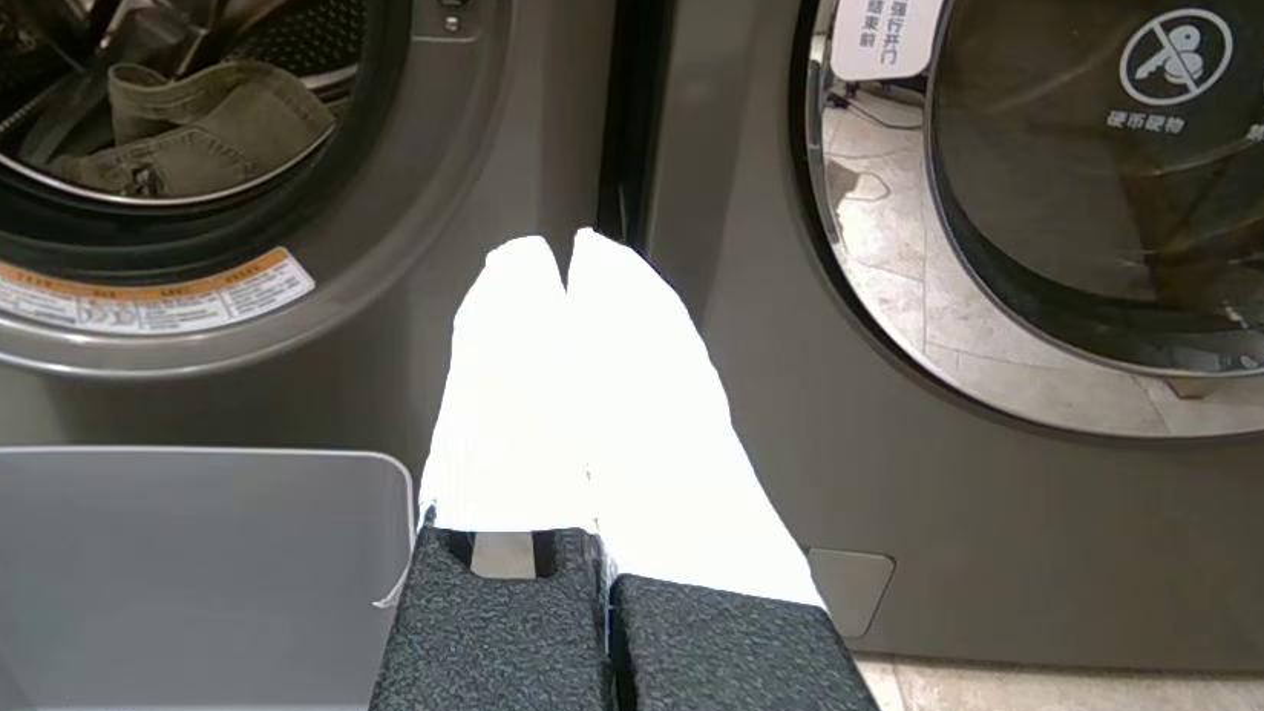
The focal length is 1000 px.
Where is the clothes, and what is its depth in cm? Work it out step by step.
Location: (209, 121)
Opposite edges: (190, 77), (195, 197)
Size in pixels = √((195 - 190)² + (197 - 77)²) = 120 px
Actual size ≈ 9.7 cm
Depth = focal length × actual size / size in pixels = 1000 × 9.7 / 120 = 80.8 cm
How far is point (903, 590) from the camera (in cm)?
82.8
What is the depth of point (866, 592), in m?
0.835
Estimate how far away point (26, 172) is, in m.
0.803
